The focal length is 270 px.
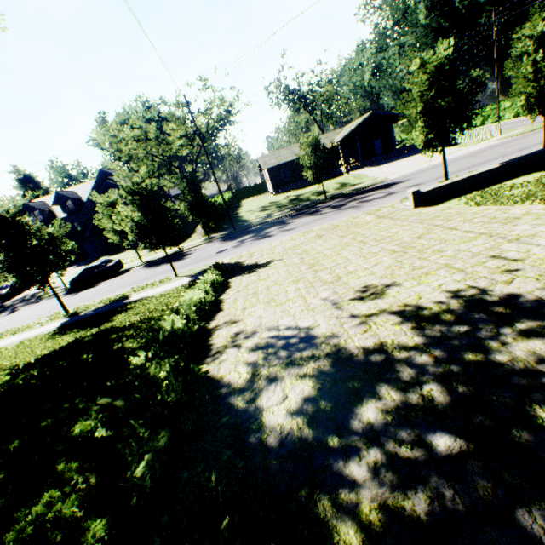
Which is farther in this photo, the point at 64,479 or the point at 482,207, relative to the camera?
the point at 482,207

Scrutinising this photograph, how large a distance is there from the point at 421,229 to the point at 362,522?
30.2 feet

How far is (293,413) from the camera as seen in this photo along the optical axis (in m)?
3.46

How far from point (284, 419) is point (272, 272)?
7.42 m

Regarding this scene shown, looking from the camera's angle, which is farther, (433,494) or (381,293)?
(381,293)

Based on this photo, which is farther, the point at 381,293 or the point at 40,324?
the point at 40,324

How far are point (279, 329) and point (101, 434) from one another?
3285mm

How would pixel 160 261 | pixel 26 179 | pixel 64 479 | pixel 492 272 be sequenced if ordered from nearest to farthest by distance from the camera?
pixel 64 479 < pixel 492 272 < pixel 160 261 < pixel 26 179

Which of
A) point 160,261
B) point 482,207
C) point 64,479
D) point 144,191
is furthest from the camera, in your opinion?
point 160,261

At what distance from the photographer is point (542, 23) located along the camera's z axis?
14.4 meters

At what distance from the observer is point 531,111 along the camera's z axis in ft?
51.1

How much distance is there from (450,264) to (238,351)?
485 cm

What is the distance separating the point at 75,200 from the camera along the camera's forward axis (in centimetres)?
4162

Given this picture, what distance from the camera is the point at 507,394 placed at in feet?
9.25

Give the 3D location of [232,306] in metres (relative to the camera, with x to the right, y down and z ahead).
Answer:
(-1.19, 1.01, 8.16)

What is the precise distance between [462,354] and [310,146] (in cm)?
2388

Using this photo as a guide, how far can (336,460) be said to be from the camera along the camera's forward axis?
2760 millimetres

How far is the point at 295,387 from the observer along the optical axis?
12.7ft

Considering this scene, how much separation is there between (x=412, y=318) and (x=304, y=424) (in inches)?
97.7

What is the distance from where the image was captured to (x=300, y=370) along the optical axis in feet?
13.6

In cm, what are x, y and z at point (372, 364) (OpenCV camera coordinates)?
(139, 128, 380)

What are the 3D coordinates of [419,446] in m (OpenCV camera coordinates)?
(1.42, 1.68, 2.63)

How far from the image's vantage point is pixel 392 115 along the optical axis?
3653cm
